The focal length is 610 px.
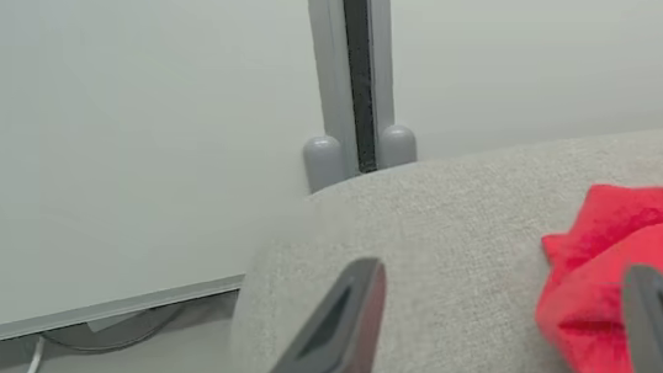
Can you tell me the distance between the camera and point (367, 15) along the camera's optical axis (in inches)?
23.63

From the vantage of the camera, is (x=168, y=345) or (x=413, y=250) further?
(x=168, y=345)

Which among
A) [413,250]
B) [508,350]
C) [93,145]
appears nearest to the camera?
[508,350]

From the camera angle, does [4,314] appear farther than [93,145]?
Yes

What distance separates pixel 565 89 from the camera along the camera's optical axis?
0.666 metres

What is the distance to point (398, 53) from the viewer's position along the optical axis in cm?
62.2

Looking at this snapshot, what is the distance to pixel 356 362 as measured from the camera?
0.087m

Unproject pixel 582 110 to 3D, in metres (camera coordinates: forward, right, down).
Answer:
(0.683, 0.293, -0.096)

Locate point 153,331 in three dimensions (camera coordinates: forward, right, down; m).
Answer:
(0.779, -0.205, 0.174)

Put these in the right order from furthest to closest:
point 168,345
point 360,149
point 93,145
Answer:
point 168,345
point 360,149
point 93,145

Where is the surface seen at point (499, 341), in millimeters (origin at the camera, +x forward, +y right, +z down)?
(239, 67, 64)

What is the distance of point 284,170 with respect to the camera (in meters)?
0.671

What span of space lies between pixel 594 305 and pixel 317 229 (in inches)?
8.01

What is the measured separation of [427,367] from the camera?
0.238m

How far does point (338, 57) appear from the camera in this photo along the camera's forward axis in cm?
61.9

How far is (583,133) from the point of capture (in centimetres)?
70.1

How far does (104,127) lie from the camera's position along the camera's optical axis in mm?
617

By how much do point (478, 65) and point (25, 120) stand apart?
0.413 metres

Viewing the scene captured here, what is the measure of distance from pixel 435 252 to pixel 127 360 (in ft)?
1.834

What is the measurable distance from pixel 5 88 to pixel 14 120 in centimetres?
2.9

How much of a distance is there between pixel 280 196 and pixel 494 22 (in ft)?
0.955

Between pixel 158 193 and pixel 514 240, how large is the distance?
1.469ft

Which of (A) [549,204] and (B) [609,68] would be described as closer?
(A) [549,204]
